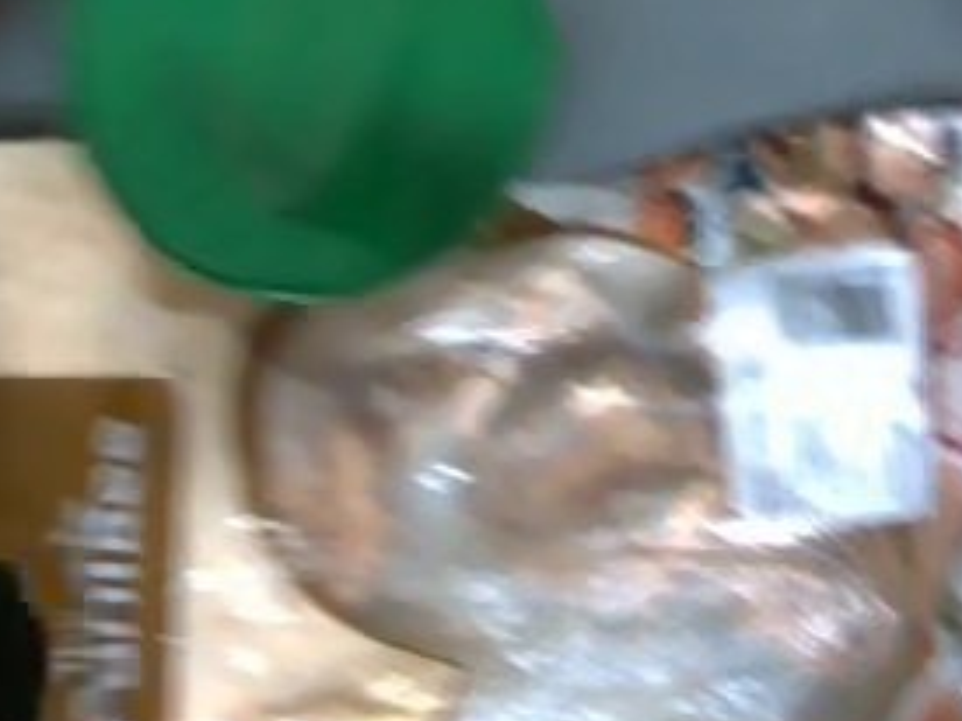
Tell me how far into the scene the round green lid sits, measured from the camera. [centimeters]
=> 15.0 cm.
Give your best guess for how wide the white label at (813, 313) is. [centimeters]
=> 3.6 cm.
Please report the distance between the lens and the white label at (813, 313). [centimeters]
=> 20.8 cm.
